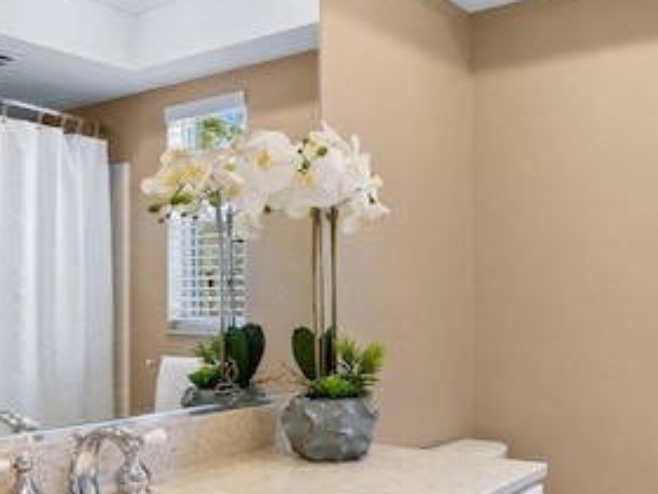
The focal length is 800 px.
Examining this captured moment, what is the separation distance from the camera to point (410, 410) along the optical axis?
7.39 ft

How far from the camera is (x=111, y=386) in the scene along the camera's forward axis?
1529mm

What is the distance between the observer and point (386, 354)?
216cm

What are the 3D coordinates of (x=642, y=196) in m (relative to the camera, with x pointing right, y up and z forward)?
(0.89, 0.14, 2.26)

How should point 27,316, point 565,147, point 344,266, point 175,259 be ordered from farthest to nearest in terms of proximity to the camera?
point 565,147
point 344,266
point 175,259
point 27,316

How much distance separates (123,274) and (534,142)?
1.41 m

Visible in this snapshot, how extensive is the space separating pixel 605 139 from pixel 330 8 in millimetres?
910

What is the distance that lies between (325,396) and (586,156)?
1169 millimetres

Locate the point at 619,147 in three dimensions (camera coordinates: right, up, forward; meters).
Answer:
(0.84, 0.28, 2.31)

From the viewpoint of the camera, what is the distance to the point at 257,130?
72.0 inches

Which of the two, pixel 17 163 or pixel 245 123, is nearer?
pixel 17 163

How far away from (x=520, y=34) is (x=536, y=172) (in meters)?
0.44

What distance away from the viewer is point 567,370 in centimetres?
236

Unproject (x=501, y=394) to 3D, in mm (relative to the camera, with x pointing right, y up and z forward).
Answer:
(545, -466, 2477)

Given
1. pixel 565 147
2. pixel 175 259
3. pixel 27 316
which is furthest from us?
pixel 565 147

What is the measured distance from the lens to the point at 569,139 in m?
2.40

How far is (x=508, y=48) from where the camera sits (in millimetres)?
2544

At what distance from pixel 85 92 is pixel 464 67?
1.39m

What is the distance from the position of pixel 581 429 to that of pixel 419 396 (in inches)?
19.6

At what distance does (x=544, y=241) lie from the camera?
95.6 inches

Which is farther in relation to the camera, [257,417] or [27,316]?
[257,417]

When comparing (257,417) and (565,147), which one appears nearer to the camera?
(257,417)

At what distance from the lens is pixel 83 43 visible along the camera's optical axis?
1554 millimetres
